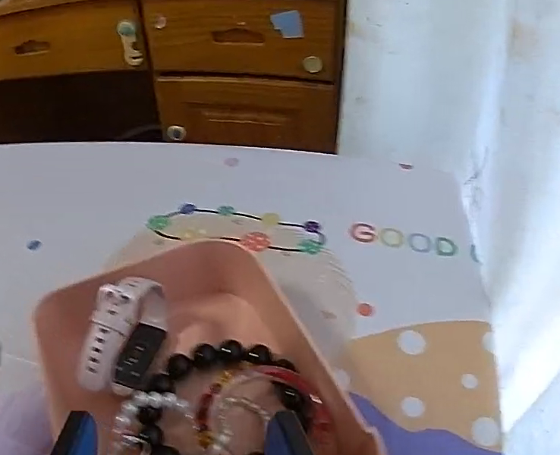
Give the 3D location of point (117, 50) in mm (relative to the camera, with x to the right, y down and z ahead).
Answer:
(-285, -342, 789)

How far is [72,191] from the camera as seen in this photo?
0.375 m

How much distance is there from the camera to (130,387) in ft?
0.751

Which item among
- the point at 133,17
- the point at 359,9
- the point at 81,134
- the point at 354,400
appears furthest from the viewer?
the point at 81,134

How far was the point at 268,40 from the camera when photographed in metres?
0.754

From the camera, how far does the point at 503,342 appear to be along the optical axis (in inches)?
10.67

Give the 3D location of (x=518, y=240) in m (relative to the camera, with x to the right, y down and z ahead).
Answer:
(0.149, 0.002, 0.261)

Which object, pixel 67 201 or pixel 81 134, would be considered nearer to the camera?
pixel 67 201

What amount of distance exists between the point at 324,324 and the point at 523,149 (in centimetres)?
16.1

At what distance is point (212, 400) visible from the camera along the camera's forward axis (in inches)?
8.39

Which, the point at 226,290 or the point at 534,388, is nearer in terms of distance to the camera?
the point at 534,388

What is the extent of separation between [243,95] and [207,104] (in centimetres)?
7.1

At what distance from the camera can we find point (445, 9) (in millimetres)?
363

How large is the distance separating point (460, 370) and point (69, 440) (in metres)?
0.239

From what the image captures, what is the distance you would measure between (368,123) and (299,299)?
23.8 centimetres

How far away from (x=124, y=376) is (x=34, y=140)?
44.80 inches

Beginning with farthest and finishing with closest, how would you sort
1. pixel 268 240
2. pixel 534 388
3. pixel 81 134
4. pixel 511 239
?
pixel 81 134 → pixel 268 240 → pixel 511 239 → pixel 534 388

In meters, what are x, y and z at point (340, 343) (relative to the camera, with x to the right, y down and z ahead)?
(0.038, 0.068, 0.272)

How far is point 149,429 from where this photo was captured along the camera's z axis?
0.685 feet

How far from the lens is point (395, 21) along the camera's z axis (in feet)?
1.272

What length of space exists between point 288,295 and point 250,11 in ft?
1.933

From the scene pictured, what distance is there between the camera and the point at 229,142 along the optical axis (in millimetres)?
903

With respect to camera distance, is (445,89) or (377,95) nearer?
(445,89)
